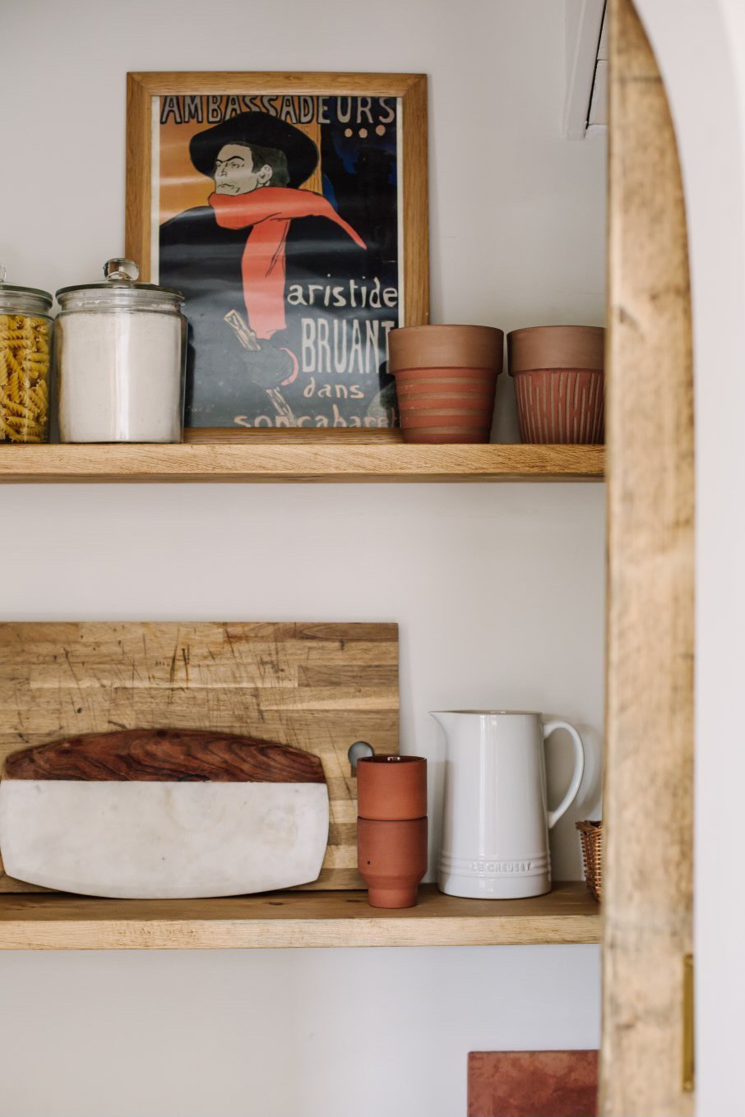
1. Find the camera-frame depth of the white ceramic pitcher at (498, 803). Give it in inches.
69.1 in
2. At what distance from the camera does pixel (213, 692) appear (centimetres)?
185.0 cm
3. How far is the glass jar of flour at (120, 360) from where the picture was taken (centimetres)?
171.8 cm
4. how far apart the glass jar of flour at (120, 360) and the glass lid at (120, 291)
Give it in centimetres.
7.2 cm
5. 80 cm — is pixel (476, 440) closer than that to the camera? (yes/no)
no
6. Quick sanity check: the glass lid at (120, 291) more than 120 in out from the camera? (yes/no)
no
